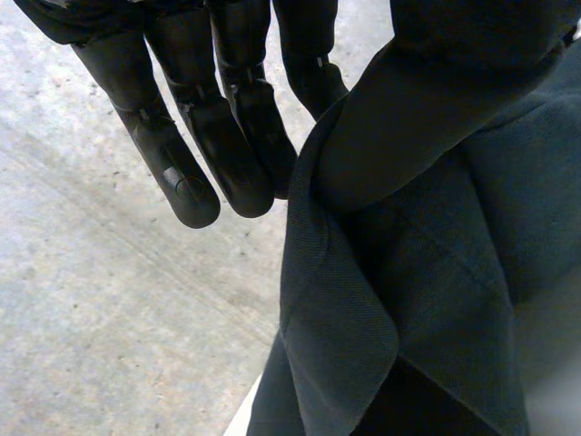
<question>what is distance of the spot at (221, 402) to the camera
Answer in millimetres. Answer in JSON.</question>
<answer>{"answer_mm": 596}</answer>
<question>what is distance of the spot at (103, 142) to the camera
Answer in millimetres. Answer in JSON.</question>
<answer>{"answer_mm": 654}</answer>
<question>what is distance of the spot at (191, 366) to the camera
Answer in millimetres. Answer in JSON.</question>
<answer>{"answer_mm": 597}</answer>
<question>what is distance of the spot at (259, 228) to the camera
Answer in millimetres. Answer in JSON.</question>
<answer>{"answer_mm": 711}</answer>
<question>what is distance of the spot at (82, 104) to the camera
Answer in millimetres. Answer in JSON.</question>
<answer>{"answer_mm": 661}</answer>
